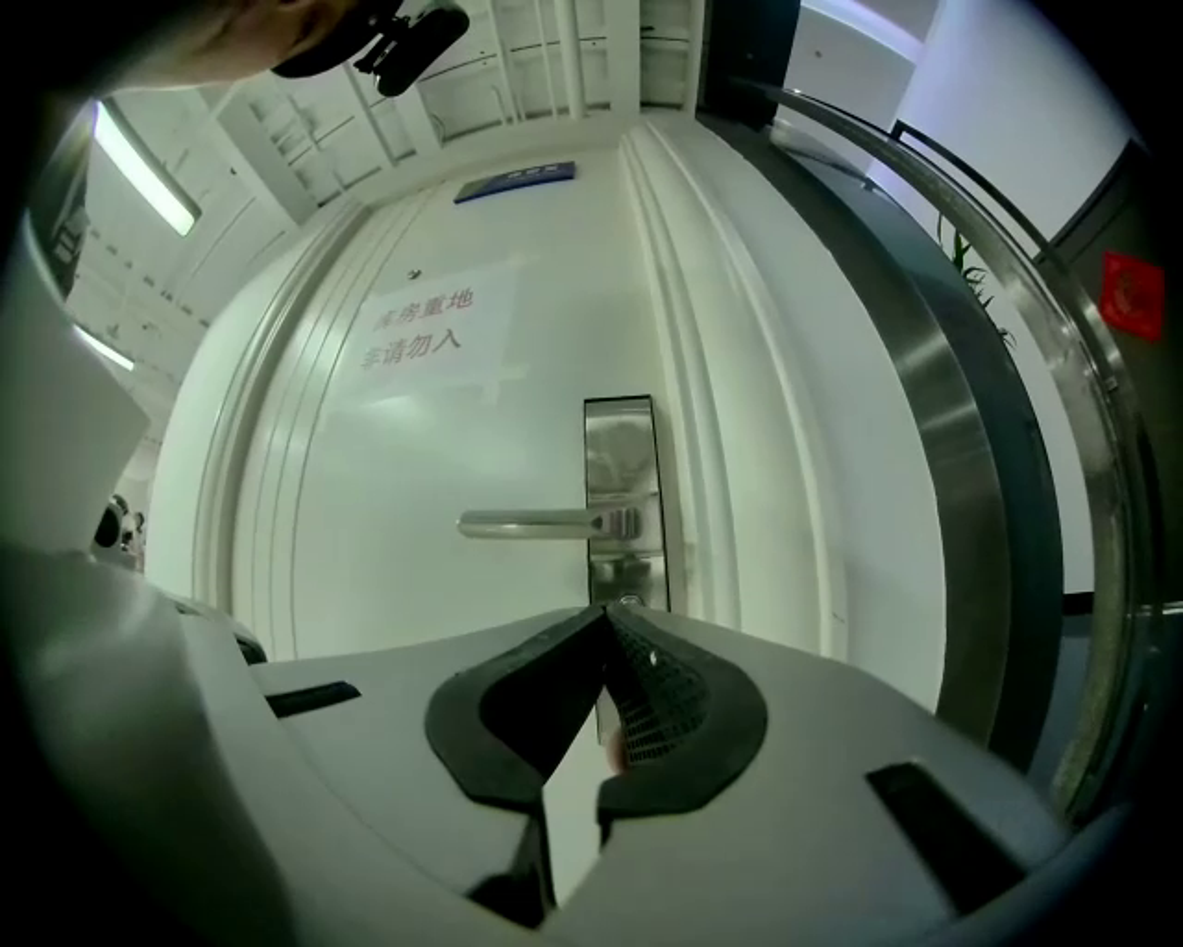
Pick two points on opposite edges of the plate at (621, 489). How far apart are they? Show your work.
True span ≈ 6.2 cm
Edge pixels: (589, 506), (661, 502)
Apparent span = √((661 − 589)² + (506 − 502)²) = 72 px
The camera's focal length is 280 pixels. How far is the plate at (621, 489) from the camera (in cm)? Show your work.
Distance = focal length × true span / apparent span = 280 × 6.2 / 72 = 24.1 cm
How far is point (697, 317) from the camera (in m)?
0.249
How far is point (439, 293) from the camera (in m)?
0.350
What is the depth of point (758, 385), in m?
0.213
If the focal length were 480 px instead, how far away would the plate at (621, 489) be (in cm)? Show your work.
Distance = focal length × true span / apparent span = 480 × 6.2 / 72 = 41.3 cm
